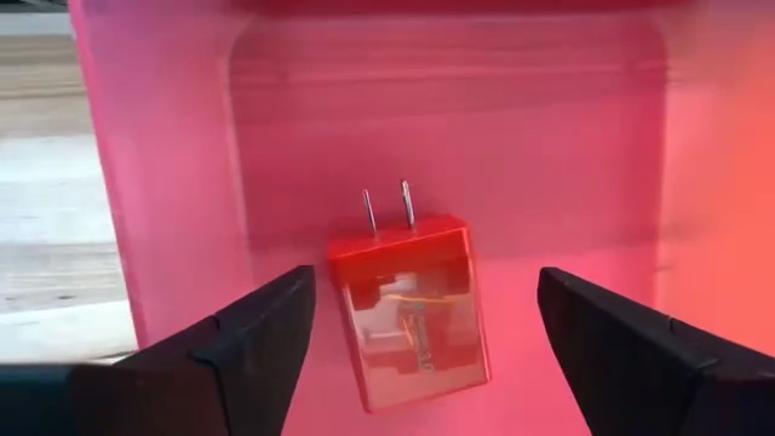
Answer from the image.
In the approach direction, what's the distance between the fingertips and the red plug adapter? Approx. 1cm
